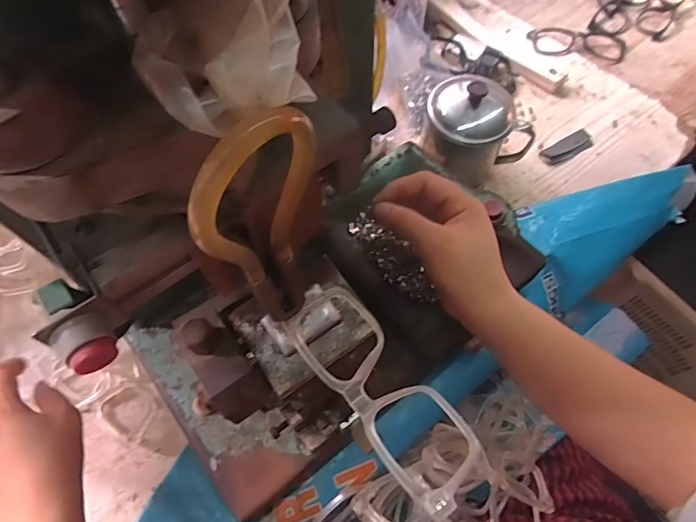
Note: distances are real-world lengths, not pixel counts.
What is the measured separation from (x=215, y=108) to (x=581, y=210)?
0.48m

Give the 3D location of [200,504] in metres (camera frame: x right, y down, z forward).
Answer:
(-0.129, 0.213, 0.397)

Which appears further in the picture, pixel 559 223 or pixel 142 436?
pixel 559 223

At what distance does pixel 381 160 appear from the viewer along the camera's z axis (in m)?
0.49

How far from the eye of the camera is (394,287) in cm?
42.5

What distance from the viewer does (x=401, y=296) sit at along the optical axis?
0.42 metres

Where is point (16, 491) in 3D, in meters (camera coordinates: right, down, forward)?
(-0.221, 0.154, 0.303)

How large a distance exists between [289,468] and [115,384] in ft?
0.66

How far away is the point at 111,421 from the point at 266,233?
0.34 metres

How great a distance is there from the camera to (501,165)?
0.56m

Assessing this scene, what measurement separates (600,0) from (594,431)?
68.7cm

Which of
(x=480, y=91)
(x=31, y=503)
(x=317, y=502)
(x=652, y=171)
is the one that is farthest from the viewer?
(x=652, y=171)

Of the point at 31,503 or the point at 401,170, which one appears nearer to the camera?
the point at 31,503

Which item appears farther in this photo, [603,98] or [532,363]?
[603,98]

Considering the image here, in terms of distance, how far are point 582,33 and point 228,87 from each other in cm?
71.6

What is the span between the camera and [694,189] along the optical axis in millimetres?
545

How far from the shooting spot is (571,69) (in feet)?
2.11

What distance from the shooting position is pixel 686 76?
0.66 metres

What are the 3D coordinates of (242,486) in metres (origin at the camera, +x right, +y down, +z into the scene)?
(-0.086, 0.184, 0.371)

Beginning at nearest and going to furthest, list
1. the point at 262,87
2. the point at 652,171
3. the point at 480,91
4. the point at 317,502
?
1. the point at 262,87
2. the point at 317,502
3. the point at 480,91
4. the point at 652,171

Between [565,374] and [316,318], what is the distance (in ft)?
0.61

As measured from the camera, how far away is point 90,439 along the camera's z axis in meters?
0.43

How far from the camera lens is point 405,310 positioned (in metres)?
0.42
